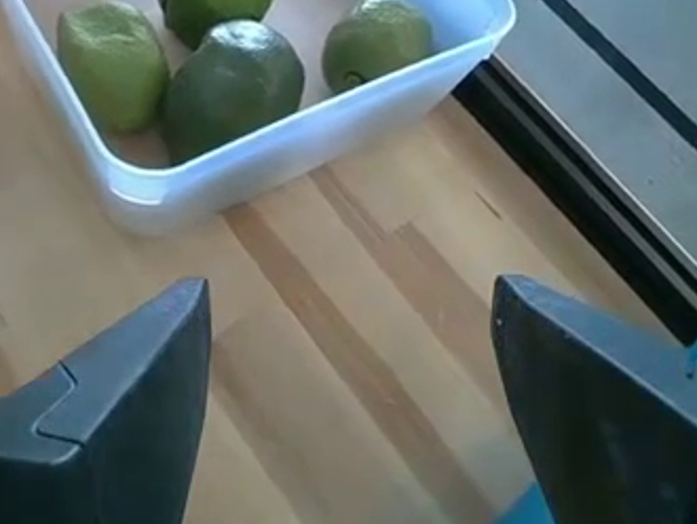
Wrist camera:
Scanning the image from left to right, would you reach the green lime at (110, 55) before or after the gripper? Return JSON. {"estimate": "before"}
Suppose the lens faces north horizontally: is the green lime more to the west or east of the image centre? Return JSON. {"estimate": "west"}
